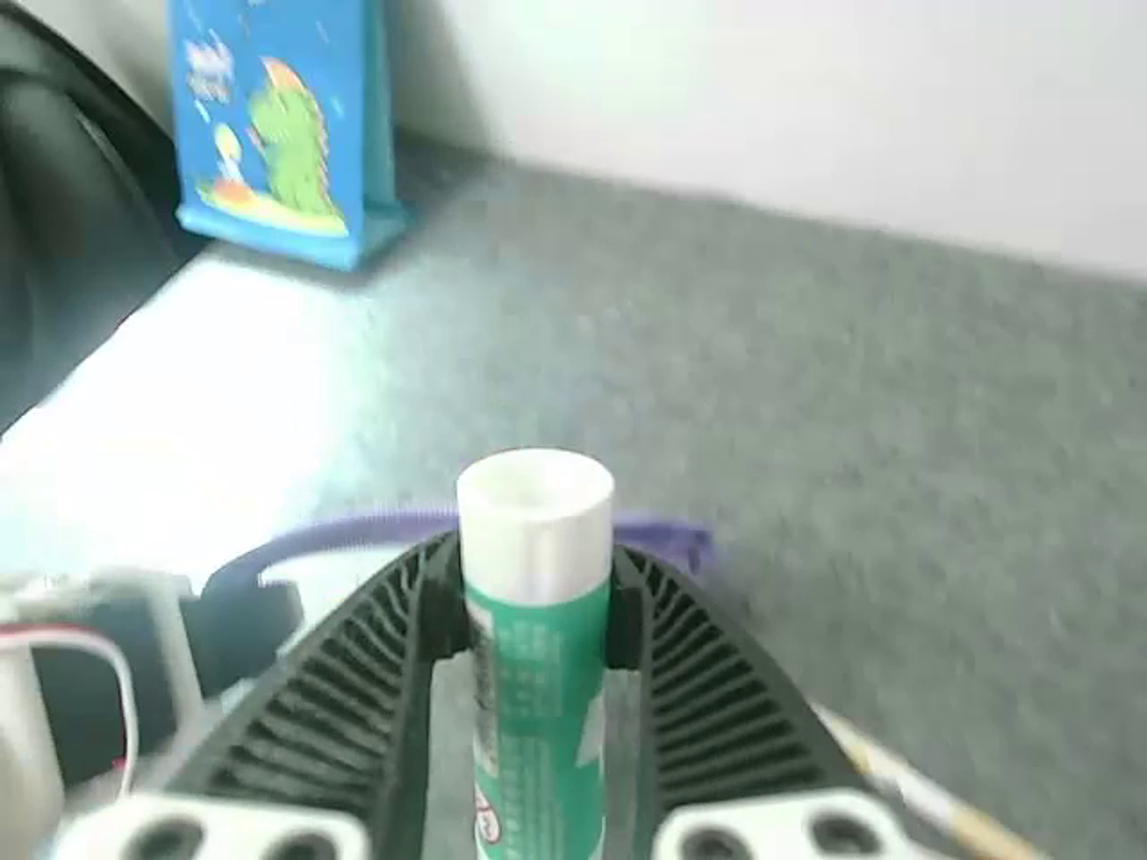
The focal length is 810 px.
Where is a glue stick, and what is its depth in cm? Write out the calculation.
Location: (533, 627)
Opposite edges: (474, 653), (604, 653)
Size in the image = 604 - 474 = 130 px
Actual size ≈ 2.0 cm
Distance = focal length · actual size / size in the image = 810 · 2.0 / 130 = 12.5 cm
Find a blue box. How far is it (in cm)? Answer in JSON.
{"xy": [284, 126], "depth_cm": 59.2}
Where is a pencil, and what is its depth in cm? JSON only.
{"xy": [914, 789], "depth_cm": 31.4}
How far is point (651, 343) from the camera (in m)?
0.496
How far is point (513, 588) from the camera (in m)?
0.114
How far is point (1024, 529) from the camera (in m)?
0.370
